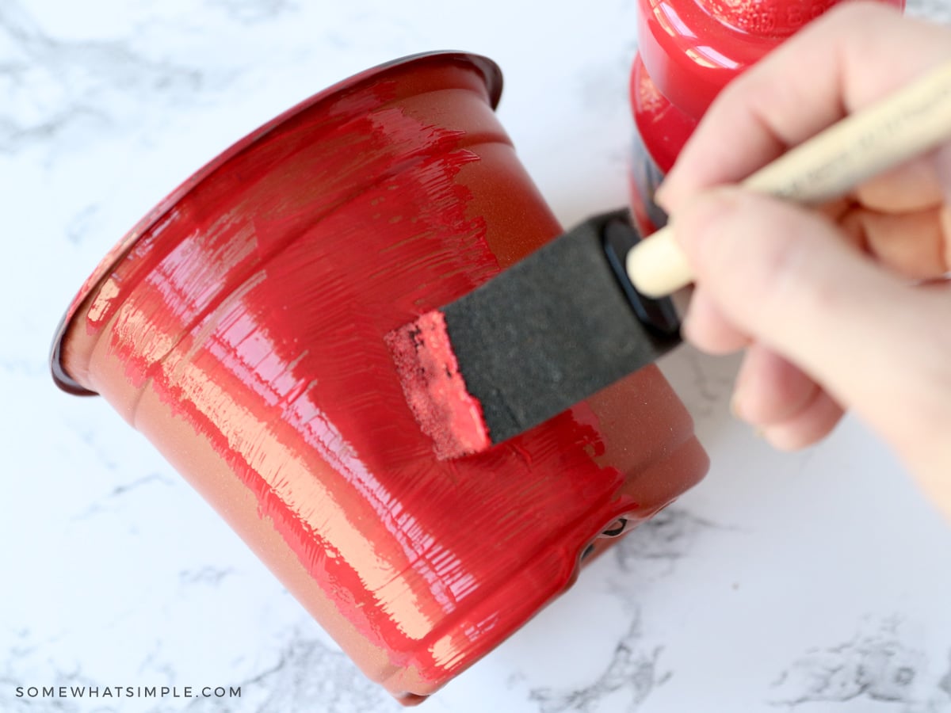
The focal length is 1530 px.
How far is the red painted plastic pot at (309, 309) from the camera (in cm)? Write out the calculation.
Opposite edges: (217, 156), (568, 589)
Real size ~ 9.8 cm
Size in pixels = sqrt((568 - 217)**2 + (589 - 156)**2) = 557 px
Distance = focal length * real size / size in pixels = 1530 * 9.8 / 557 = 26.9 cm
